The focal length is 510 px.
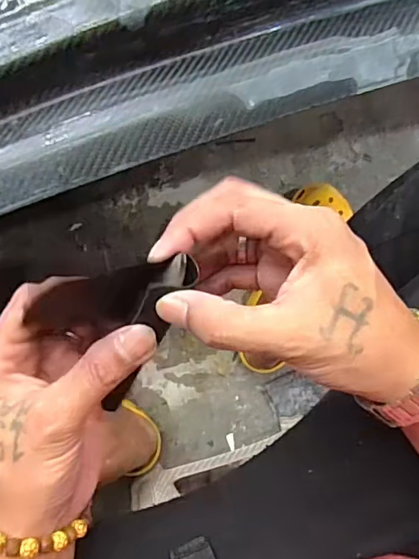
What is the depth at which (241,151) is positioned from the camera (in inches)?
27.84

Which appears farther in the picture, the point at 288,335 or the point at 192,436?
the point at 192,436

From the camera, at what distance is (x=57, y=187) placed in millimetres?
376

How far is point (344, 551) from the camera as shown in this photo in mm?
335

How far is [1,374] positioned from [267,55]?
0.305 metres

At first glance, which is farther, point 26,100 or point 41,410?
point 26,100

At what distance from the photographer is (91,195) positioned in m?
0.665

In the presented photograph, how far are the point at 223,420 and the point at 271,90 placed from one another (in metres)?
0.449

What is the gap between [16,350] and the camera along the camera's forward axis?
0.883ft

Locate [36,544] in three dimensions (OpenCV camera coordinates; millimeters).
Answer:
(-89, 136, 257)

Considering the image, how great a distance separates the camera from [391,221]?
1.300 feet

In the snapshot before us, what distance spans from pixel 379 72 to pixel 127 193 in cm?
36.8

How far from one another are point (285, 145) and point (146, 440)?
0.439 meters

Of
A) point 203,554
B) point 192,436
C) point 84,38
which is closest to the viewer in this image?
point 203,554

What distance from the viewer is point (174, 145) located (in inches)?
15.28

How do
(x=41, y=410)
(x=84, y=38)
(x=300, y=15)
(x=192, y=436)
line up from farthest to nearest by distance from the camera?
1. (x=192, y=436)
2. (x=300, y=15)
3. (x=84, y=38)
4. (x=41, y=410)

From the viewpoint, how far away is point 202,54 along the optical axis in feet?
1.332

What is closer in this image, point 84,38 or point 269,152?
point 84,38

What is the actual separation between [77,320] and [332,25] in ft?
1.012

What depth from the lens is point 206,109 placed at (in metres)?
0.390

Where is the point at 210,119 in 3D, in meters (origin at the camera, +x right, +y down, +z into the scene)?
(0.001, -0.121, 0.391)

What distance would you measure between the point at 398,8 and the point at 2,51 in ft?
1.012

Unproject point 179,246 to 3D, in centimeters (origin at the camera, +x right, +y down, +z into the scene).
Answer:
(-1.4, -1.6, 24.4)
